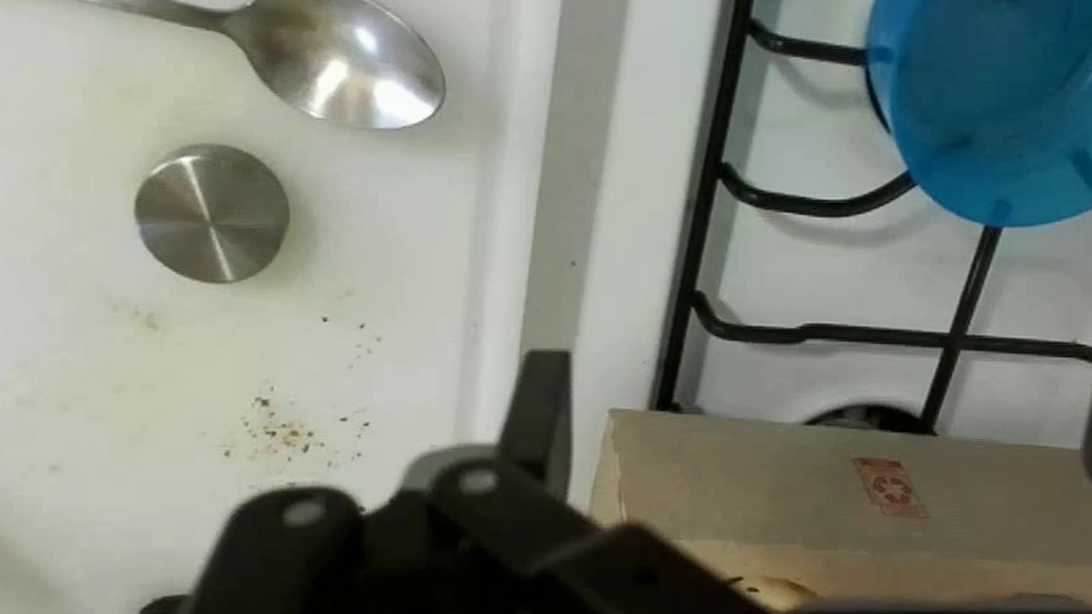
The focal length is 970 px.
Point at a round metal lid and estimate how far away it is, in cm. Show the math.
Position in the image: (212, 215)
Opposite edges: (187, 276), (235, 148)
Apparent size = sqrt((235 - 187)^2 + (276 - 148)^2) = 137 px
True size ≈ 4.5 cm
Distance = focal length * true size / apparent size = 970 * 4.5 / 137 = 31.9 cm
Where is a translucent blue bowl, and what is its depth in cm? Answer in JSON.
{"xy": [1059, 34], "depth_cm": 35.2}
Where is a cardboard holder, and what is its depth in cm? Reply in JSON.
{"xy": [743, 482], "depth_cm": 36.6}
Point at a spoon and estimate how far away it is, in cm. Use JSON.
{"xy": [335, 54], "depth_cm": 28.4}
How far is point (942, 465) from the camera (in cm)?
40.1
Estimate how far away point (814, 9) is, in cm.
38.1
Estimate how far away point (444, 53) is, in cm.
30.7
